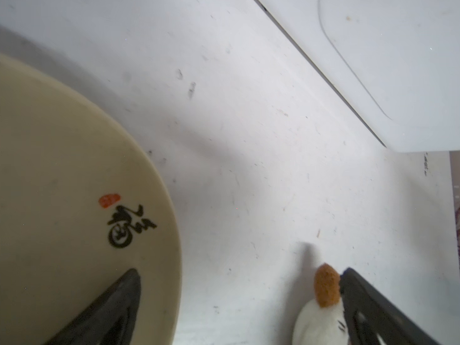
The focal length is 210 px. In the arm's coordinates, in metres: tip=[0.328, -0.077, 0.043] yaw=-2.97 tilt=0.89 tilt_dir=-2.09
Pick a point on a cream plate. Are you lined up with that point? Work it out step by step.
Cream plate: at (38, 186)
Going straight down, the gripper lands at: (201, 263)
Error right in the picture ≈ -0.073 m
Error up in the picture ≈ 0.038 m
Picture right, in the arm's axes = (cos(yaw), sin(yaw)) = (cos(-2.97), sin(-2.97)) = (-0.985, -0.171)
Picture up, in the arm's axes = (-sin(yaw), cos(yaw)) = (0.171, -0.985)
Move = error right · picture right + error up · picture up = -0.073 · (-0.985, -0.171) + 0.038 · (0.171, -0.985) = (0.078, -0.025) m
New position = tip + move = (0.328, -0.077) + (0.078, -0.025) = (0.406, -0.102) m
Distance to move = √(0.078² + (-0.025)²) = 0.082 m
Lined up (within 0.02 m)? 0.082 ≥ 0.02, so no
